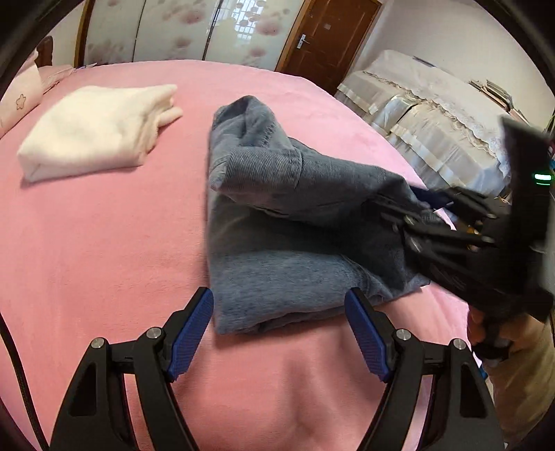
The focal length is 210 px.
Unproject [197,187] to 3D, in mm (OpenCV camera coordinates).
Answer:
(-97, -60, 246)

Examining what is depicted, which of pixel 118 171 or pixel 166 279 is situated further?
pixel 118 171

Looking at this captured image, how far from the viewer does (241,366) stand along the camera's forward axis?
14.2 centimetres

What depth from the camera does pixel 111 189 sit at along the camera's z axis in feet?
0.660

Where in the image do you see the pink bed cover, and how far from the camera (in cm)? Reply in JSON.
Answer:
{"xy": [103, 243], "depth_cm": 16.2}

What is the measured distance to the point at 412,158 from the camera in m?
1.017

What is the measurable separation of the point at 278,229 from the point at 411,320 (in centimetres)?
20.6

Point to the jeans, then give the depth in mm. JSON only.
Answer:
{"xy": [277, 250], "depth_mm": 170}

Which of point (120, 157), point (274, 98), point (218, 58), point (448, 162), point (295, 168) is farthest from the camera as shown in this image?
point (218, 58)

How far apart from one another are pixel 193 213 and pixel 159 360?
183 mm

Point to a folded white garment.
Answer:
[97, 128]

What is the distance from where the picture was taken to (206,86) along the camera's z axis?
541 millimetres

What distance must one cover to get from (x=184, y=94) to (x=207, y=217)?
462 mm

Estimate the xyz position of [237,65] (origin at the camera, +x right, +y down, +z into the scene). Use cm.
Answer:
(-24.4, -106.4, 100.3)

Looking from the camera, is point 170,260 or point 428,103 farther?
point 428,103

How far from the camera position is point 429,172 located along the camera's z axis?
0.948 metres

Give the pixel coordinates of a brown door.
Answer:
(330,37)

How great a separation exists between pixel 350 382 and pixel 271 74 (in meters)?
1.387

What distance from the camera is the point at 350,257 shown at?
196mm

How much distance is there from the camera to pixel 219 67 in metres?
0.843

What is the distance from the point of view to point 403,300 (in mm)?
233
